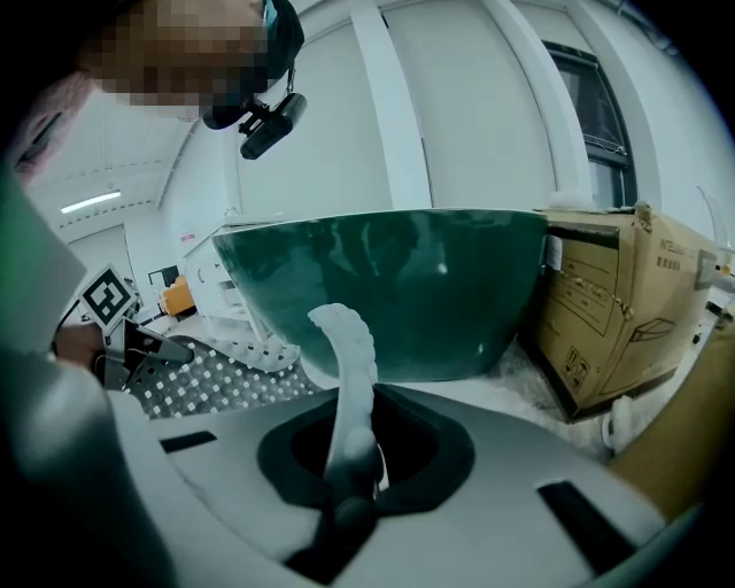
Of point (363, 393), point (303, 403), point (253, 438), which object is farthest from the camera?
point (363, 393)

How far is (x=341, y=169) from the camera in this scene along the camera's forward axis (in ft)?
2.553

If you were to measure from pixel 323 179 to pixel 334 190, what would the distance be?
9.6cm

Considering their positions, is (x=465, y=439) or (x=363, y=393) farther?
(x=363, y=393)

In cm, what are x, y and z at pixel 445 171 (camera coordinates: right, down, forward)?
(34.8, -59.8, 68.1)

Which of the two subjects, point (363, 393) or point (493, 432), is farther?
point (363, 393)

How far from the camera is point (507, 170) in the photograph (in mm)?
583

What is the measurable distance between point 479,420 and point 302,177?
1.184m

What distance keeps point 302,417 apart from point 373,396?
0.047 m

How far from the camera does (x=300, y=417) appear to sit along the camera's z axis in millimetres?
60

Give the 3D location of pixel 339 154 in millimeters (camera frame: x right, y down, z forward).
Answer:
(-167, -747, 748)

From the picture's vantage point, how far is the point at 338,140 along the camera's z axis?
0.719m

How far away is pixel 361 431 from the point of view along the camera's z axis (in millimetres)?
84

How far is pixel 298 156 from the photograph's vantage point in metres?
0.812

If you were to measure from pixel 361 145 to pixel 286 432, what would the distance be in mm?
1045

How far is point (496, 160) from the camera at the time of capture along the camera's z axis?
22.85 inches

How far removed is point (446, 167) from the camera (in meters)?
0.672
